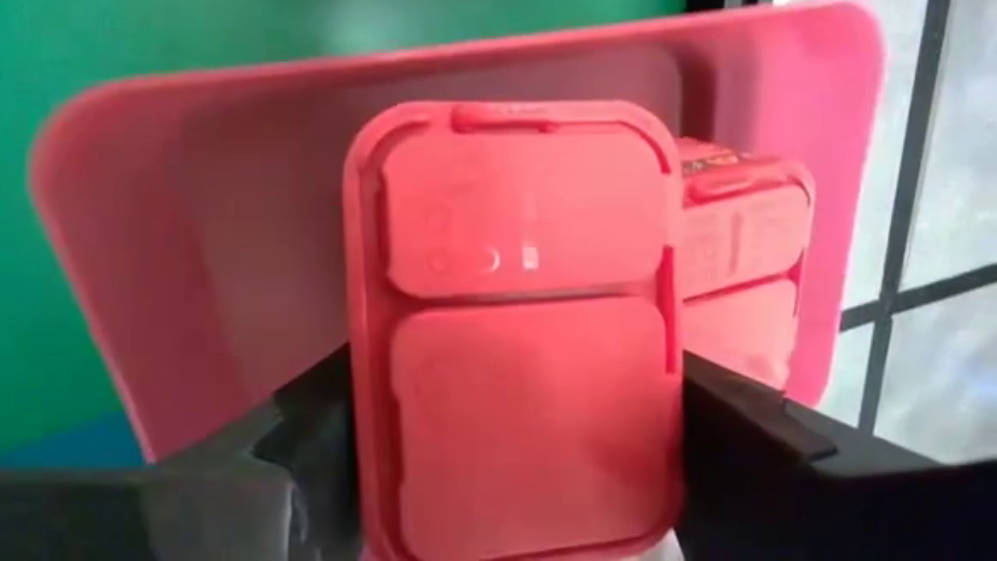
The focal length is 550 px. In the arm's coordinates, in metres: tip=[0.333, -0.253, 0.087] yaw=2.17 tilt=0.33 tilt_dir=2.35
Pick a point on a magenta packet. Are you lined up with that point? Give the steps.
Magenta packet: at (513, 323)
Spot straight below the gripper: (511, 350)
Offset right in the picture ≈ -0.013 m
Offset up in the picture ≈ 0.020 m
Picture right, in the arm's axes = (cos(yaw), sin(yaw)) = (cos(2.17), sin(2.17)) = (-0.564, 0.826)
Picture up, in the arm's axes = (-sin(yaw), cos(yaw)) = (-0.826, -0.564)
Move = offset right * picture right + offset up * picture up = -0.013 * (-0.564, 0.826) + 0.020 * (-0.826, -0.564) = (-0.009, -0.022) m
Target = tip + move = (0.333, -0.253) + (-0.009, -0.022) = (0.324, -0.275) m
Distance to move = sqrt((-0.009)^2 + (-0.022)^2) = 0.024 m
Lined up (within 0.02 m)? 0.024 >= 0.02, so no
